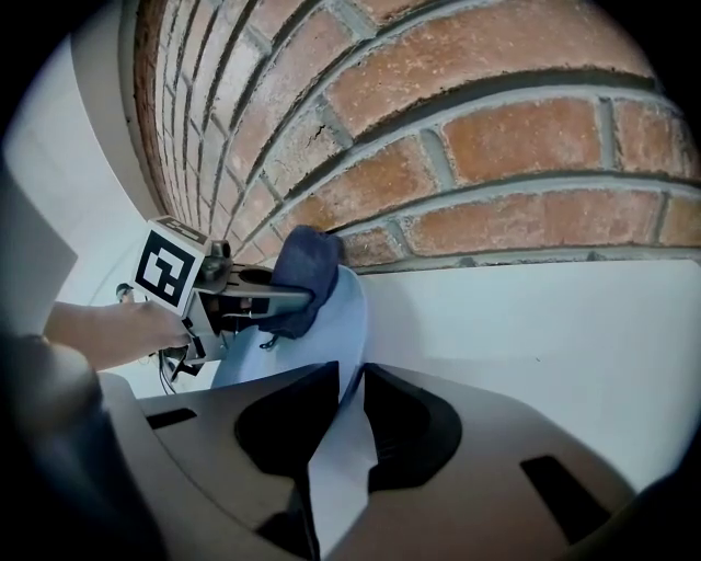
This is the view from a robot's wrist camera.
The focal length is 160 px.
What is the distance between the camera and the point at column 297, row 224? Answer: About 21.2 centimeters
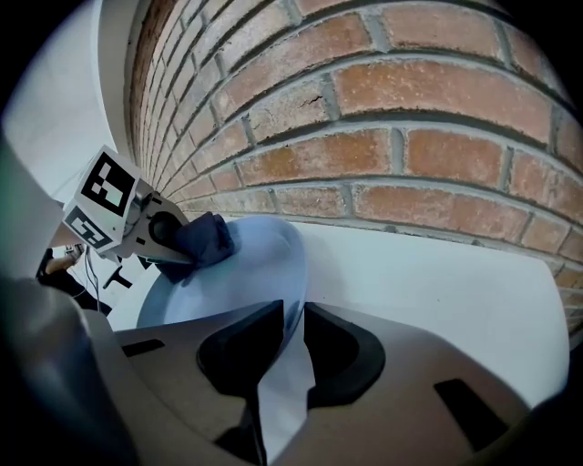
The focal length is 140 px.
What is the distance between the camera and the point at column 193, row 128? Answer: About 21.3 centimeters
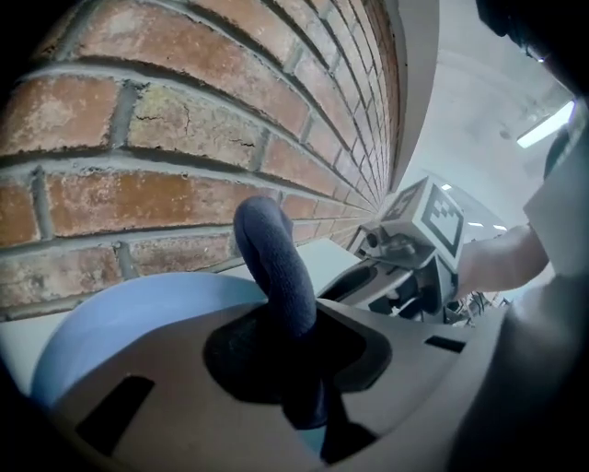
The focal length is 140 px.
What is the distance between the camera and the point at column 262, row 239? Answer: About 8.1 centimeters
